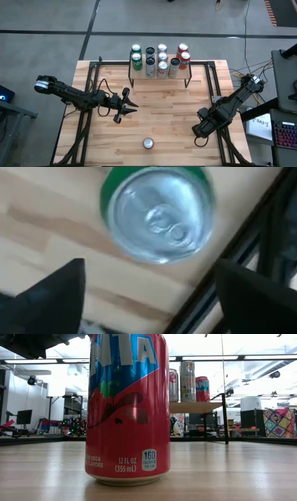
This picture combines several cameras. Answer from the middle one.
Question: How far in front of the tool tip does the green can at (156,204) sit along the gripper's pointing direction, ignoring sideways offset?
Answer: ~0.035 metres

